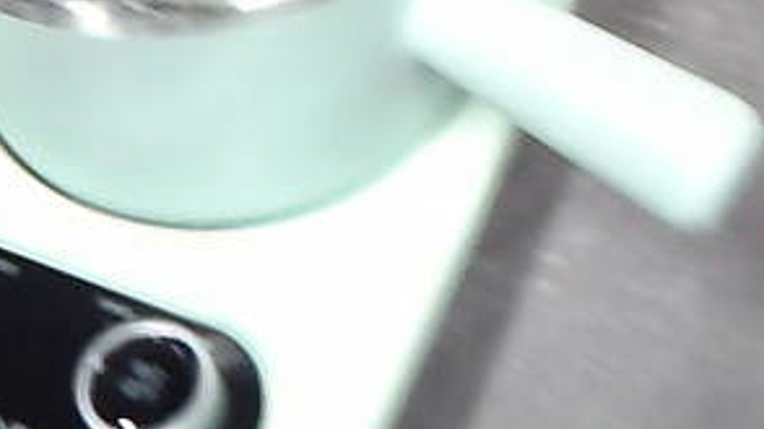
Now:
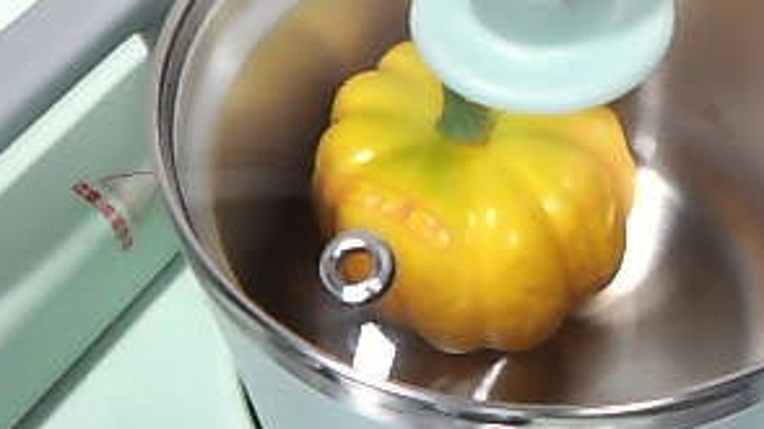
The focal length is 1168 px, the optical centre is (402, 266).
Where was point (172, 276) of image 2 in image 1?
out of view
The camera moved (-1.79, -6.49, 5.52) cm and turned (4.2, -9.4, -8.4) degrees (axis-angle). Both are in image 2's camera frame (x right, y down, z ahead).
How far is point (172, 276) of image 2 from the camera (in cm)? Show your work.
Match in image 1: out of view, so can't triangulate
Depth by eye ≈ 32.2 cm
